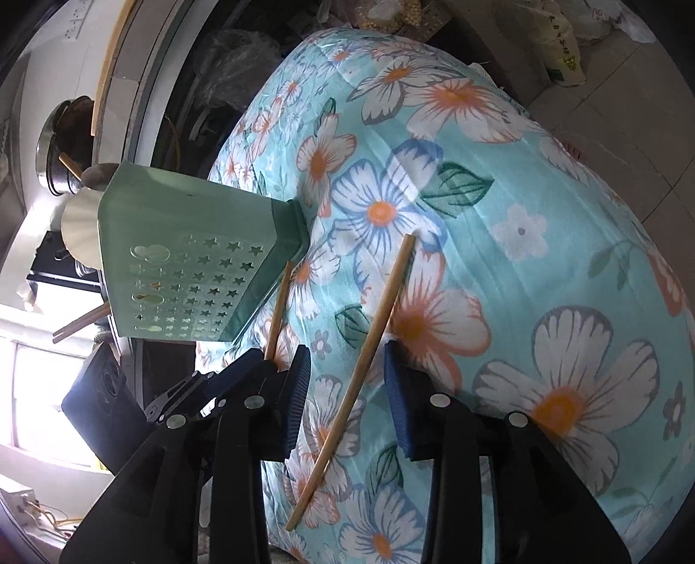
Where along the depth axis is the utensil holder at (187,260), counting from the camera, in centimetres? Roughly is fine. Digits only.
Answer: 16
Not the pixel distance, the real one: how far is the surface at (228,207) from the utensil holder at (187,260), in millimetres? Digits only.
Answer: 46
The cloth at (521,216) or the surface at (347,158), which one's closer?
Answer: cloth at (521,216)
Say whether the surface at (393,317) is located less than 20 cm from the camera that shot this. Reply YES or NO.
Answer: YES
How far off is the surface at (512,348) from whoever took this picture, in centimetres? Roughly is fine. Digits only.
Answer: 7
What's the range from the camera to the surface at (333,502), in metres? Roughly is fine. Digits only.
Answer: 0.12
